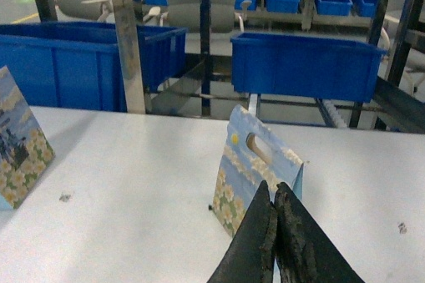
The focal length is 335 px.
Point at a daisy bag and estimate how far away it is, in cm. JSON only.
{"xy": [253, 169], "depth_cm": 37.3}
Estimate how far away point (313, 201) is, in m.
0.493
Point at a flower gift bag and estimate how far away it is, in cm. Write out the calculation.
Pixel: (6, 136)
Edges: (11, 75), (11, 208)
Size in the image = 208 - 75 = 133 px
Actual size ≈ 18.4 cm
Depth = focal length * actual size / size in the image = 335 * 18.4 / 133 = 46.3 cm
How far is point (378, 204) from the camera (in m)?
0.499
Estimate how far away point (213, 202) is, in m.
0.453
